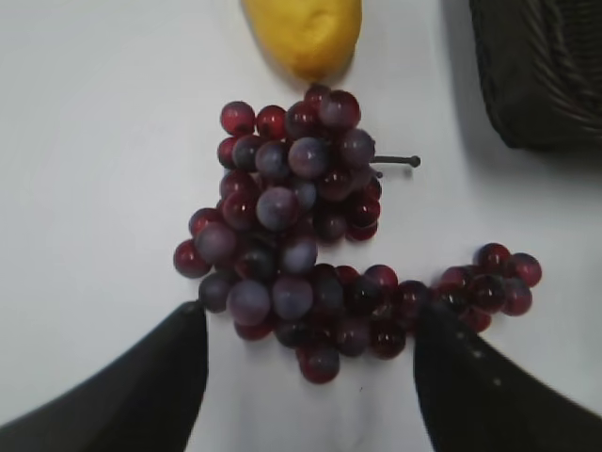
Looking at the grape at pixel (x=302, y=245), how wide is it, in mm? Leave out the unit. 15
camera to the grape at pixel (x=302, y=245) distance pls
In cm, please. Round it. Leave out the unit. 19
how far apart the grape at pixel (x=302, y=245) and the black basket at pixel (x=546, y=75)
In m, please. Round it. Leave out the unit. 0.12
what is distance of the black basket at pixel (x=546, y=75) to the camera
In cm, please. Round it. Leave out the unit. 19
